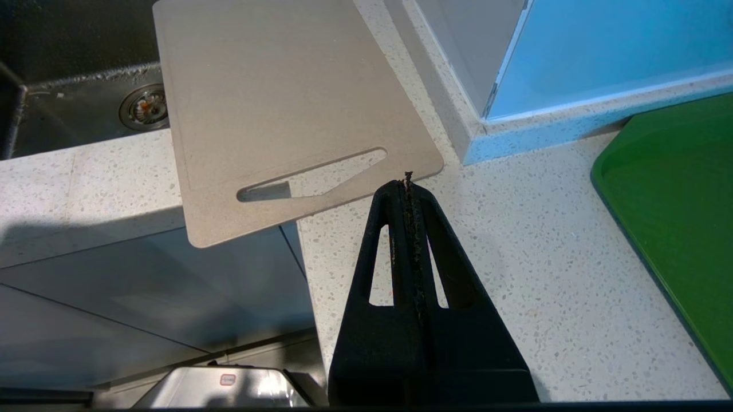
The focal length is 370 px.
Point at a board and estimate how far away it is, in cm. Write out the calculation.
Location: (275, 97)
Edges: (170, 125), (404, 89)
Size in pixels = √((404 - 170)² + (125 - 89)²) = 237 px
Real size ≈ 25.5 cm
Depth = focal length × real size / size in pixels = 370 × 25.5 / 237 = 39.8 cm
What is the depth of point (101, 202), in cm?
35.1
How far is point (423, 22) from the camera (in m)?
0.396
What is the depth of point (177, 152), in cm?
37.4
